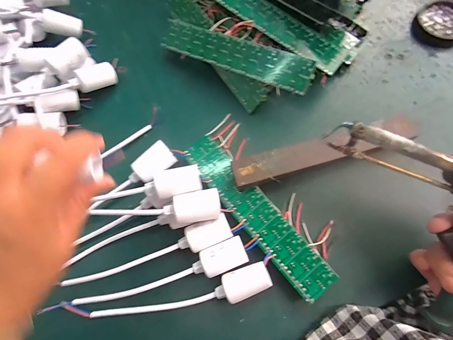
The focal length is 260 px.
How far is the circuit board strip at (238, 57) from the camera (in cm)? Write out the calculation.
Edges: (165, 33), (311, 79)
True span ≈ 18.0 cm
Apparent span = √((311 − 165)² + (79 − 33)²) = 153 px
Distance = focal length × true span / apparent span = 260 × 18.0 / 153 = 30.6 cm
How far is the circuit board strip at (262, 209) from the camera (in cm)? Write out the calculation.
Edges: (192, 146), (325, 291)
True span ≈ 21.2 cm
Apparent span = √((325 − 192)² + (291 − 146)²) = 197 px
Distance = focal length × true span / apparent span = 260 × 21.2 / 197 = 28.0 cm
